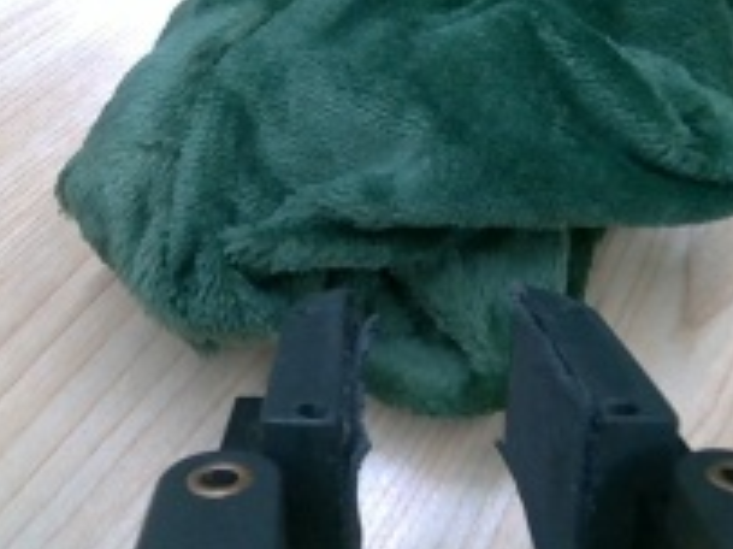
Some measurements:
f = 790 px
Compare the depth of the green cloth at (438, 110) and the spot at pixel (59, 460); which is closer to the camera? the green cloth at (438, 110)
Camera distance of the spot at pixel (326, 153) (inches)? 5.7 in
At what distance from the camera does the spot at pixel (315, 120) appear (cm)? 14.7 cm
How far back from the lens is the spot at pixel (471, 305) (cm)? 15.4 cm
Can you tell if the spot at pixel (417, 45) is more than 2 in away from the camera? yes
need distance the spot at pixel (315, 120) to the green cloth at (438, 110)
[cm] 2.3 cm
